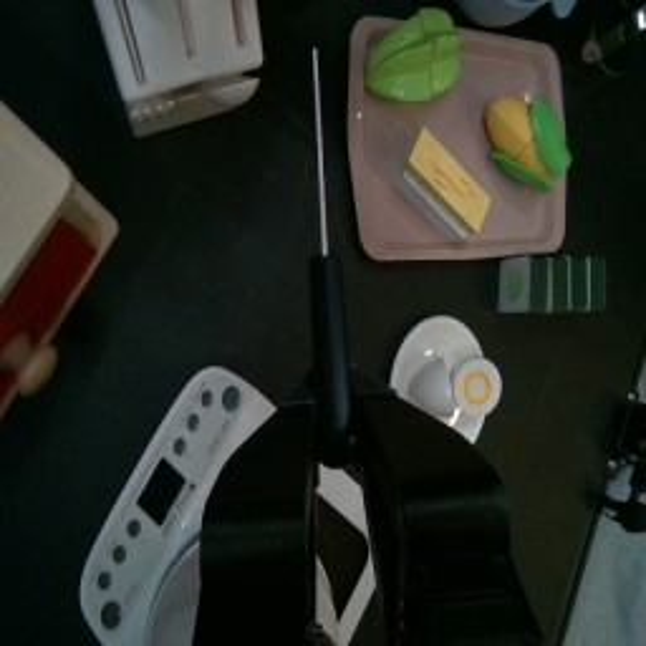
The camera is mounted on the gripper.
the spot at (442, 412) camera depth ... 32.3 cm
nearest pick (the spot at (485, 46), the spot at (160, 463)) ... the spot at (160, 463)
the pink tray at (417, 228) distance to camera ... 32.9 cm
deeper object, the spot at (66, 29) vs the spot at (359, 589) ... the spot at (359, 589)
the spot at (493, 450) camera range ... 36.4 cm
